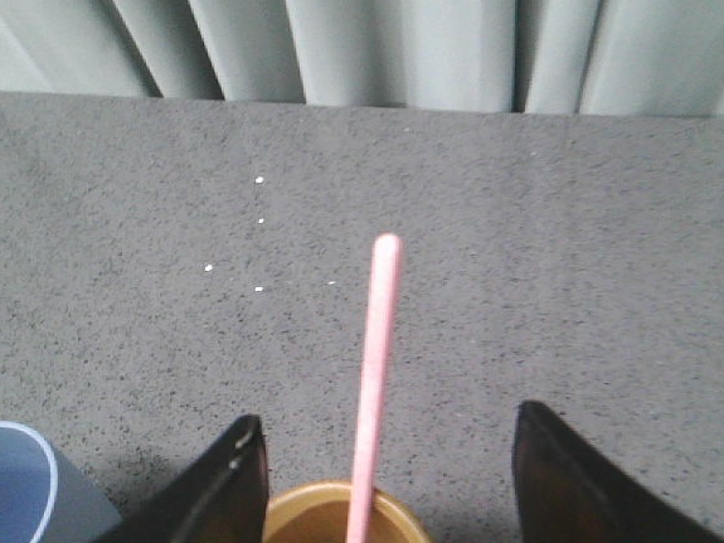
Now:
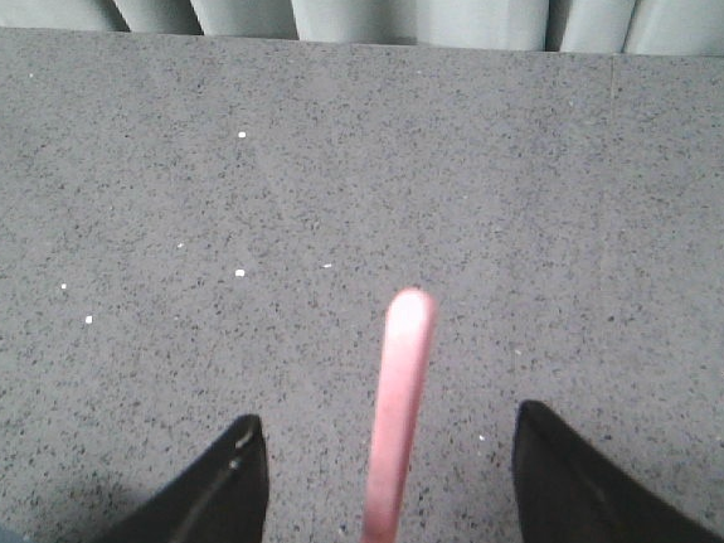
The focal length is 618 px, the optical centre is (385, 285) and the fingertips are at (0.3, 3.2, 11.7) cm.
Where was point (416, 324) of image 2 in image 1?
[390, 252]
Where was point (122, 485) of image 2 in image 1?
[162, 456]
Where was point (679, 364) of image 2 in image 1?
[620, 356]
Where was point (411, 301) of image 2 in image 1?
[386, 240]
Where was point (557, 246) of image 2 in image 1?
[521, 265]
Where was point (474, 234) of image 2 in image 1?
[453, 257]
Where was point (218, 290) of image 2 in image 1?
[240, 303]
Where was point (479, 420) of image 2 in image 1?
[457, 401]
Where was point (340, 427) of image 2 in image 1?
[343, 409]
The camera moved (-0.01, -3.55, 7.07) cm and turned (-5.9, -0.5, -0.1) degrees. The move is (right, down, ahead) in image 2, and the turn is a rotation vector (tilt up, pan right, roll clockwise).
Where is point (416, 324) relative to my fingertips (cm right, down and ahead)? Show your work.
In image 1: (390, 252)
Lens distortion: small
With the camera's turn undone = (390, 252) rotated by (5.9, 0.5, 0.1) degrees = (396, 188)
Disparity in y = 188 − 324 = -136 px
Pixels from centre = 188 − 285 = -97 px
Depth = (focal length × move down − pixels from centre × move ahead) ÷ disparity = (618 × (-3.55) − (-97) × 7.07) ÷ (-136) = (-2193.9 − (-685.79)) ÷ (-136) = -1508.11 ÷ (-136) = 11.1 cm
Right of the camera = (x − centre x) × depth ÷ focal length = (416 − 385) × 11.1 ÷ 618 = 0.6 cm
Down from the camera = (y − centre y) × depth ÷ focal length = (324 − 285) × 11.1 ÷ 618 = 0.7 cm
From the fingertips = (right, down, depth) − fingertips = (0.6, 0.7, 11.1) − (0.3, 3.2, 11.7) = (0.3, -2.5, -0.6) cm
Between the fingers? no
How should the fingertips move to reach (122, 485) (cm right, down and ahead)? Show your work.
In image 1: (162, 456)
Lens distortion: small
With the camera's turn undone = (162, 456) rotated by (5.9, 0.5, 0.1) degrees = (173, 388)
Disparity in y = 388 − 485 = -97 px
Pixels from centre = 388 − 285 = 103 px
Depth = (focal length × move down − pixels from centre × move ahead) ÷ disparity = (618 × (-3.55) − 103 × 7.07) ÷ (-97) = (-2193.9 − 728.21) ÷ (-97) = -2922.11 ÷ (-97) = 30.1 cm
Right of the camera ≈ -12.6 cm
Down from the camera ≈ 9.6 cm
From the fingertips = (right, down, depth) − fingertips = (-12.6, 9.6, 30.1) − (0.3, 3.2, 11.7) = (-12.9, 6.4, 18.4) cm
Between the fingers? no
